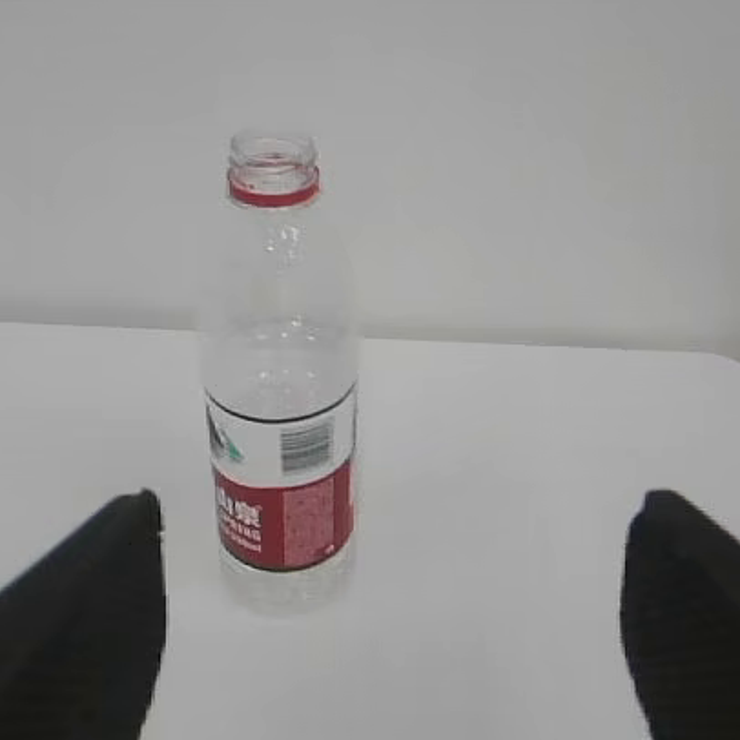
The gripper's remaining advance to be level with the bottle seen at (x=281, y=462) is 7.9 in.
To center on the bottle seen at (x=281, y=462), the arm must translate left.
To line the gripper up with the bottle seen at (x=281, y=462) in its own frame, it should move 1.5 in to the left and 4.6 in down.
